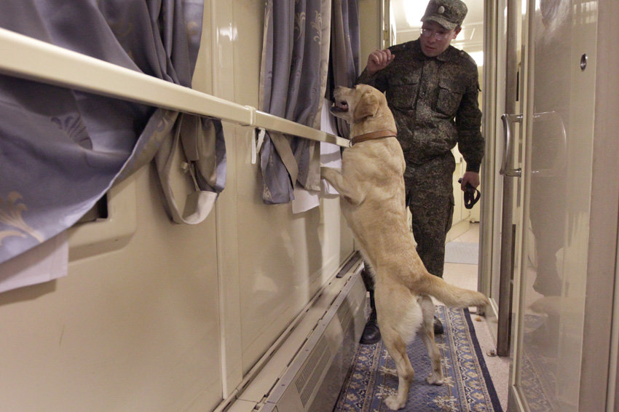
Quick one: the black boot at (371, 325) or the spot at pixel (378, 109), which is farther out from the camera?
The black boot at (371, 325).

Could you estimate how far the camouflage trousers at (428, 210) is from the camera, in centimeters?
235.4 centimeters.

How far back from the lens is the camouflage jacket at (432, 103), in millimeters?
2335 millimeters.

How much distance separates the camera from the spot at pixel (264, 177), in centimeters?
155.4 centimeters.

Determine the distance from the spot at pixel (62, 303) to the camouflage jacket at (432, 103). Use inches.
75.2 inches.

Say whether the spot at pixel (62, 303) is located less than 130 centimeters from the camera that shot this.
Yes.

